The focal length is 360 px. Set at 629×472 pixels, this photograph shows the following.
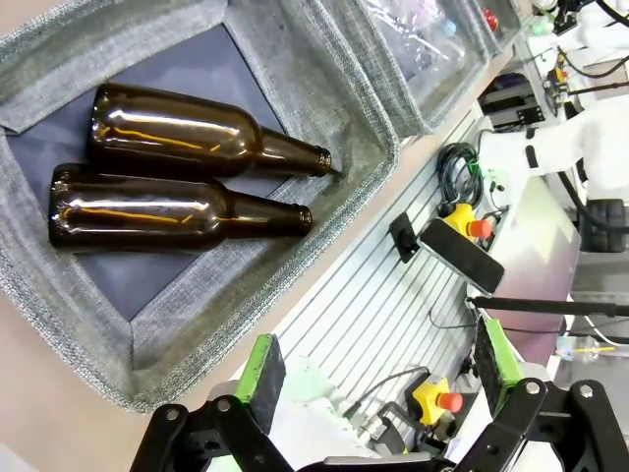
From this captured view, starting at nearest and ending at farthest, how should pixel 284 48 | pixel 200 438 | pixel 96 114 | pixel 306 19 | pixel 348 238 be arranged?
1. pixel 200 438
2. pixel 96 114
3. pixel 306 19
4. pixel 284 48
5. pixel 348 238

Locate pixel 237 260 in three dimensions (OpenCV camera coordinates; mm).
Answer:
(-62, 15, 281)

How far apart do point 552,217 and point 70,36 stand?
1197mm

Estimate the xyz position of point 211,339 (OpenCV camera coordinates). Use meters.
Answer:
(-0.061, 0.058, 0.201)

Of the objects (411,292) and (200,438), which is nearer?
(200,438)

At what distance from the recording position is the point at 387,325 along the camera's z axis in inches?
24.35

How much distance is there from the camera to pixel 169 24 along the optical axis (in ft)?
0.78

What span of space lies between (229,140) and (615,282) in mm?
2666

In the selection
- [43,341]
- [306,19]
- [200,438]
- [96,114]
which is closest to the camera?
[200,438]

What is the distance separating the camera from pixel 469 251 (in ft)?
1.89

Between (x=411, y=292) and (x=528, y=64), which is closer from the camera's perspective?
(x=411, y=292)

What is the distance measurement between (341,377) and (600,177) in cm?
65.7

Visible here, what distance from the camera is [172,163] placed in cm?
21.5

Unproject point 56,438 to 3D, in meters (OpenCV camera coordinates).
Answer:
(-0.200, 0.152, 0.192)

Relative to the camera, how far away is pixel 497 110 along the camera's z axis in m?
1.79

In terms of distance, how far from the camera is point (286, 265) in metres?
0.23

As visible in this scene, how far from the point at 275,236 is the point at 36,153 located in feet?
0.63

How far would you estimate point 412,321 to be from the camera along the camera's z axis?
662mm

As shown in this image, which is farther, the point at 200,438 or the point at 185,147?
the point at 185,147

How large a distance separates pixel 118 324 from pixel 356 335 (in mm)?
417

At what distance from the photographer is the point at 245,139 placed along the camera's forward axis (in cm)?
23.5

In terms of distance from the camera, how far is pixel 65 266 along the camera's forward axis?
7.74 inches

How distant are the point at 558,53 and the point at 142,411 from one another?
6.748 ft
